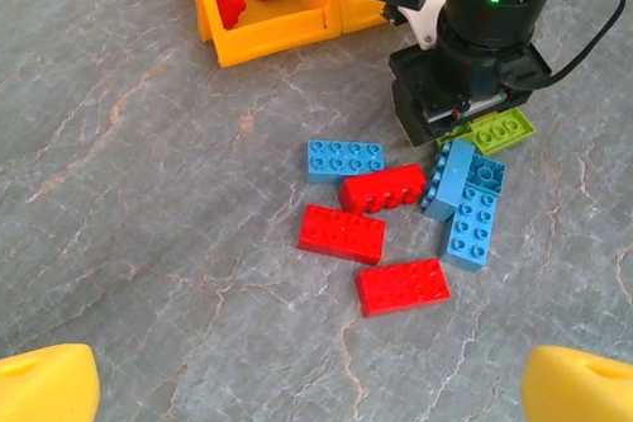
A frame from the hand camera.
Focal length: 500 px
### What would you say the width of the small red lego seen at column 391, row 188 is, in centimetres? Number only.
3.1

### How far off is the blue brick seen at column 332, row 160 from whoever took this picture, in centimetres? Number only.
41.0

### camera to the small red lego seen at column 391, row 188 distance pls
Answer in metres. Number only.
0.392

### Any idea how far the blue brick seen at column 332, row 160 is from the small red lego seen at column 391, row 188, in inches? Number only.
2.1

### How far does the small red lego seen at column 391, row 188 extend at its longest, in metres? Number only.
0.071

